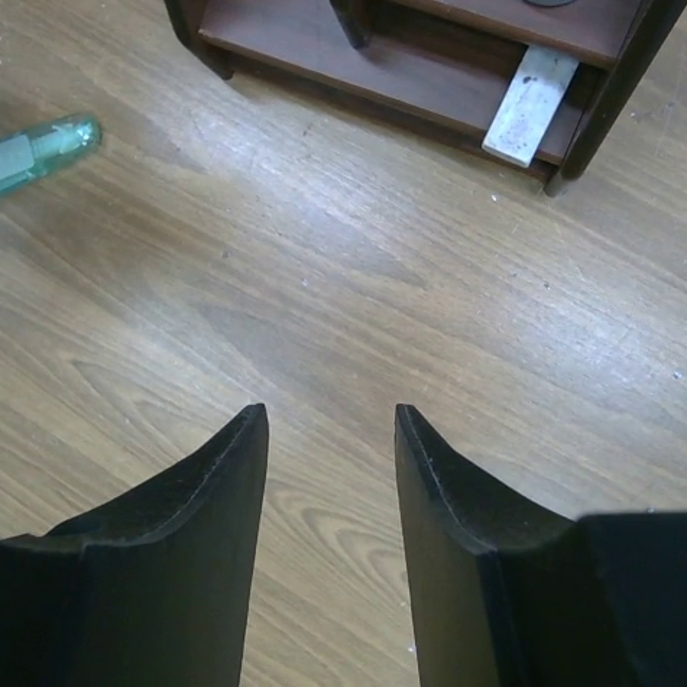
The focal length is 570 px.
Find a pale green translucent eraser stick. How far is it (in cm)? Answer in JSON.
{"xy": [35, 152], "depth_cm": 30.4}
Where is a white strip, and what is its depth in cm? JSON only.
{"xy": [545, 71], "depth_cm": 21.3}
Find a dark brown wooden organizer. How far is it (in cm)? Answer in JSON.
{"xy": [433, 68], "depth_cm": 23.5}
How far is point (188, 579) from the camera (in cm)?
7.9
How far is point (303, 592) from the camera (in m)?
0.308
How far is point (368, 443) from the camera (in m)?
0.297
